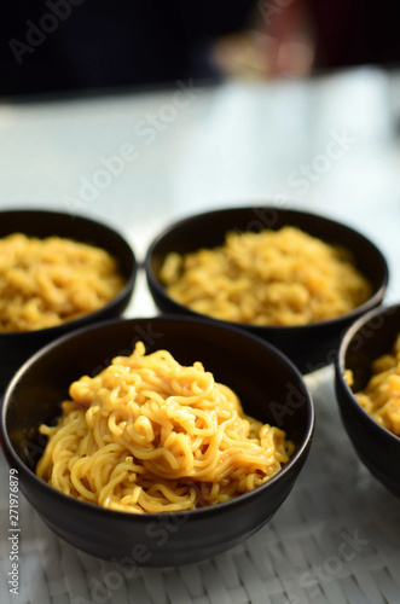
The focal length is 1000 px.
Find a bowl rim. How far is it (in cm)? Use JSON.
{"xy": [253, 326], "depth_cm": 53.0}
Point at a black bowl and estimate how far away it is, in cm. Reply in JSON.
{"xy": [259, 219], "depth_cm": 63.7}
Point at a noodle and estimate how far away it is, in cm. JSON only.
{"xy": [157, 439], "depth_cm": 46.8}
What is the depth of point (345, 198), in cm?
74.3
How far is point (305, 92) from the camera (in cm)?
89.3
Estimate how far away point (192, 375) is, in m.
0.487
